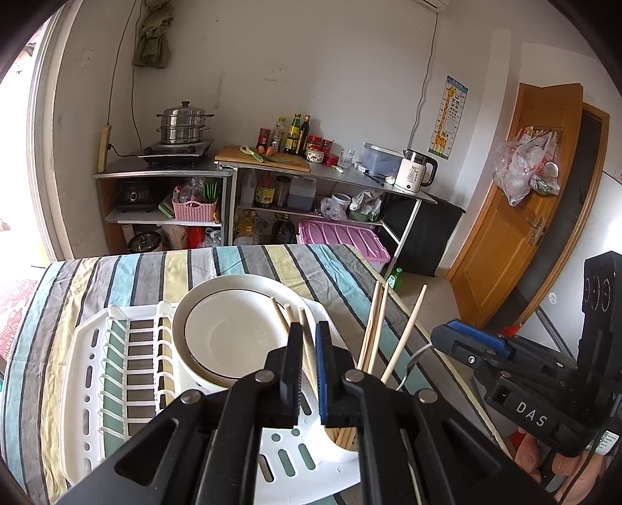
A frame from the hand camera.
What's the 3D distance pixel [473, 323] to pixel [419, 249]?
Answer: 0.74 m
What's the distance from my viewpoint to pixel [201, 227]?
Answer: 1.28 m
What's the front-to-back distance from pixel [155, 232] to pixel [466, 291], relative to the camera?
Answer: 0.43 m
How far away does pixel [473, 323] sit from the point where this was shot?
Answer: 1.37 m
Compute the norm of the vector from pixel [155, 232] to pixel [173, 288].
Answer: 1.11 m
Along the viewing direction, how far away is pixel [419, 249]?
Answer: 1.78 m
checking depth order, pixel [173, 288] or pixel [269, 144] nearer the camera?
Answer: pixel [173, 288]
